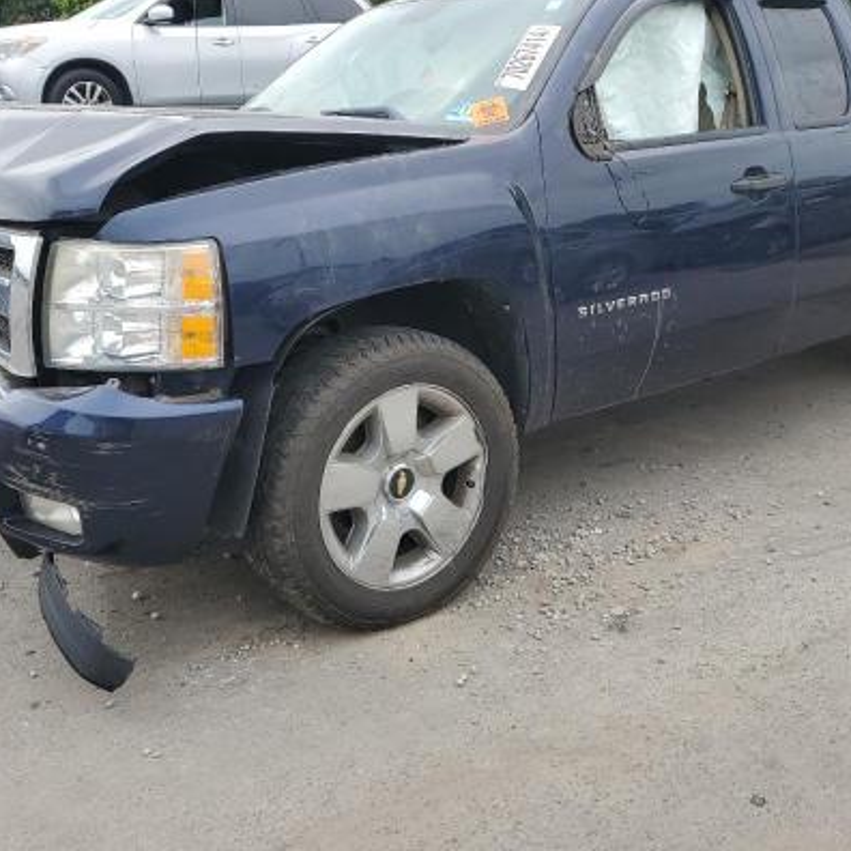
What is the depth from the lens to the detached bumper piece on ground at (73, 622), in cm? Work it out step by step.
Edges: (35, 574), (121, 687)
True size parallel to the image plane ≈ 34.5 cm
Size in pixels = √((121 − 35)² + (687 − 574)²) = 142 px
Focal length ≈ 1160 px
Distance from the camera = focal length × true size ÷ size in pixels = 1160 × 34.5 ÷ 142 = 281.8 cm
